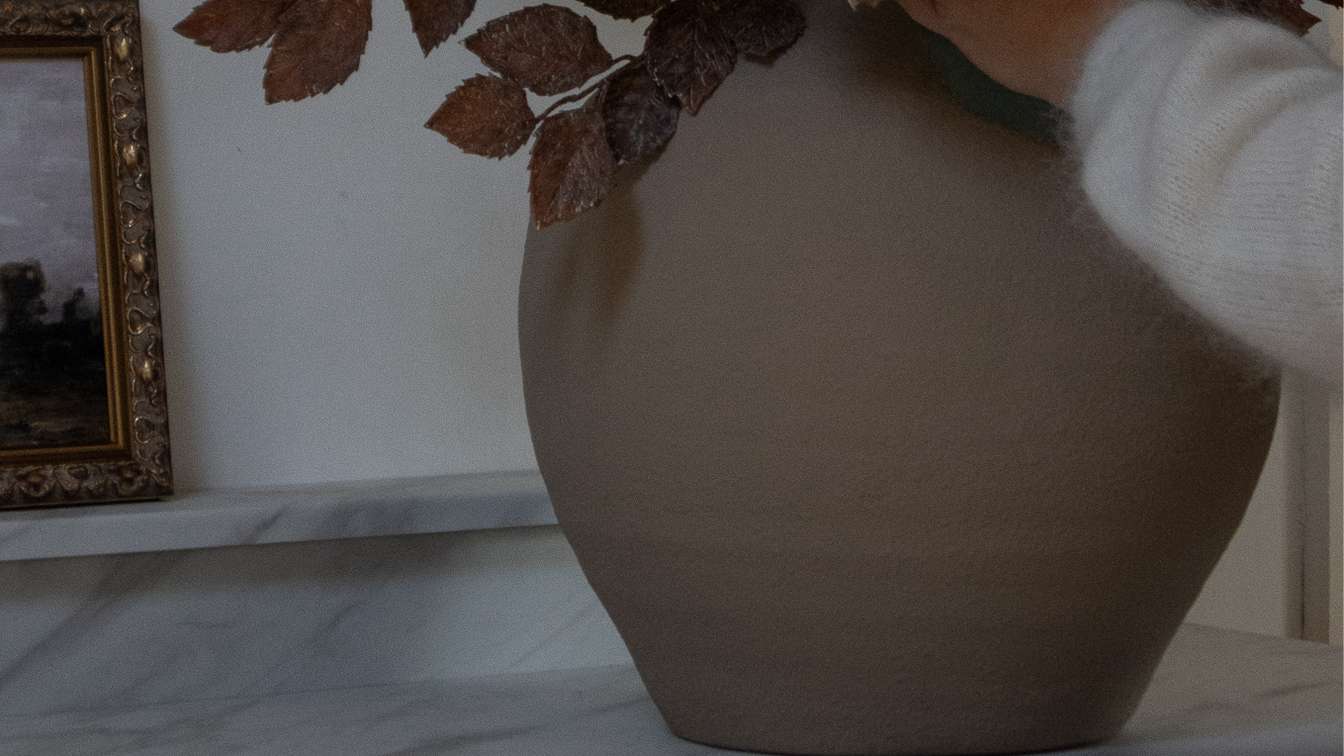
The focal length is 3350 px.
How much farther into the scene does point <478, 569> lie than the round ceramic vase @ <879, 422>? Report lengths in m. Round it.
0.3 metres

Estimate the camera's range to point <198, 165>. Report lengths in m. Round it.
1.5 metres

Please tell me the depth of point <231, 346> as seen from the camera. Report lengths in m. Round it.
1.5 metres

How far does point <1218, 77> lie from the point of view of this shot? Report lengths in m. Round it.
1.1 metres

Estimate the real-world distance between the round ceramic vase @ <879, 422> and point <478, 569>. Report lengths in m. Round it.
0.3 metres

